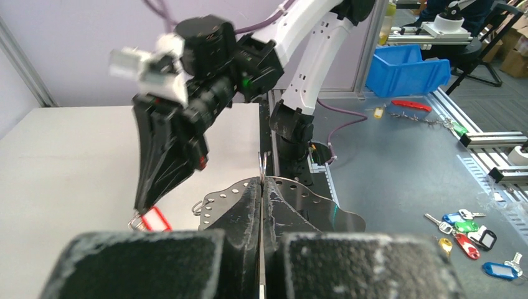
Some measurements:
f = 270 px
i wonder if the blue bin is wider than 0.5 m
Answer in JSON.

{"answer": false}

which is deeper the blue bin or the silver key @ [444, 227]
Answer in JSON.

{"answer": "blue bin"}

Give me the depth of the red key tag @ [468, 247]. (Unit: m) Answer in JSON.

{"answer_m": 0.490}

